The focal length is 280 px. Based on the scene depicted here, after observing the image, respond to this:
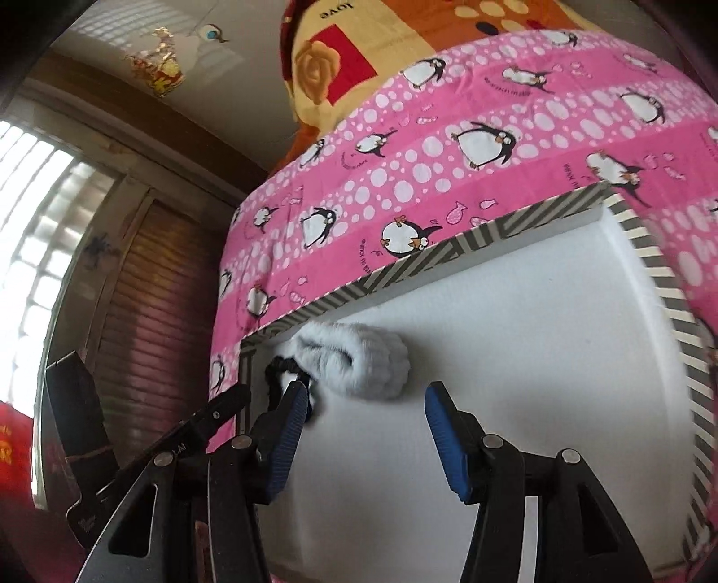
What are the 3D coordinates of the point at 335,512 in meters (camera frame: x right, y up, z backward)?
(-0.020, -0.150, -0.174)

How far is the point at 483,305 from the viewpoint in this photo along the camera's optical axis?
163 millimetres

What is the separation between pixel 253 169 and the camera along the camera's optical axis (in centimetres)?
62.4

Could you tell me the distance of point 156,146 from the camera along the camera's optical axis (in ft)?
1.330

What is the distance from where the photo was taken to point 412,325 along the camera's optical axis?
189mm

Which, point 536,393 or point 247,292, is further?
point 247,292

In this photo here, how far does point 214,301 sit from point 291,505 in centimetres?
46.5

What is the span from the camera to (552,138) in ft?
0.501

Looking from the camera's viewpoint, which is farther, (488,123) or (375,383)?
(488,123)

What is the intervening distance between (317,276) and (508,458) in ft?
0.784

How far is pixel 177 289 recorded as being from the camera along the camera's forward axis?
0.458 m

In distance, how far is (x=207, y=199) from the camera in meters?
0.537

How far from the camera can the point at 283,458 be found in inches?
3.10

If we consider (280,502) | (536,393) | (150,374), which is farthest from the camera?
(150,374)

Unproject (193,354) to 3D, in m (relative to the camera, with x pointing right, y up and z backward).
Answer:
(-0.324, -0.070, -0.461)

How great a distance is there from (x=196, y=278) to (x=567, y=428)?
0.617 metres

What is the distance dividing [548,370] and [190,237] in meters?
0.633
